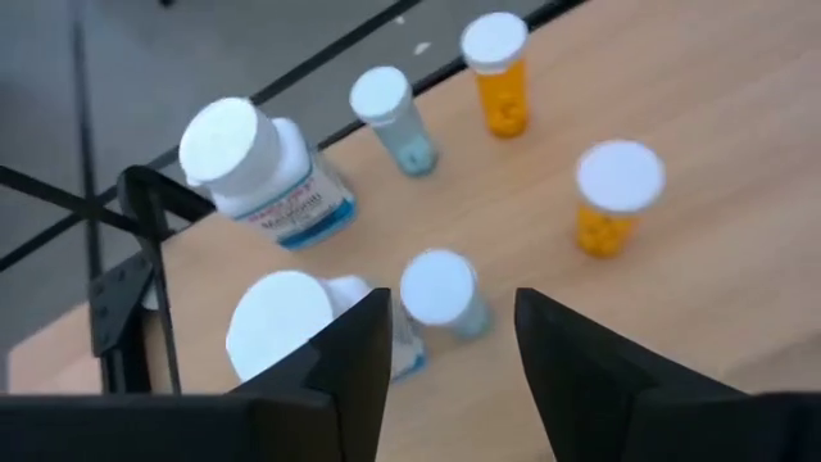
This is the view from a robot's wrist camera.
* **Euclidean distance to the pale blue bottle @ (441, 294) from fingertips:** 35 mm
